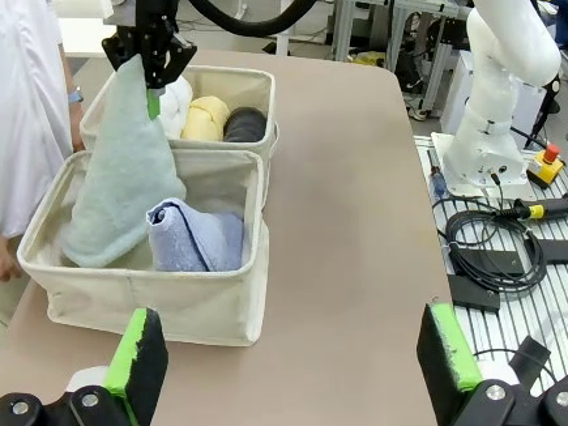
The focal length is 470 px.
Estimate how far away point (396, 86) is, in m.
1.073
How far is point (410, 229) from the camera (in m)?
0.732
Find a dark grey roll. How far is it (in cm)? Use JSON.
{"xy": [246, 126], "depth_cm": 75.6}
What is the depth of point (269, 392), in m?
0.515
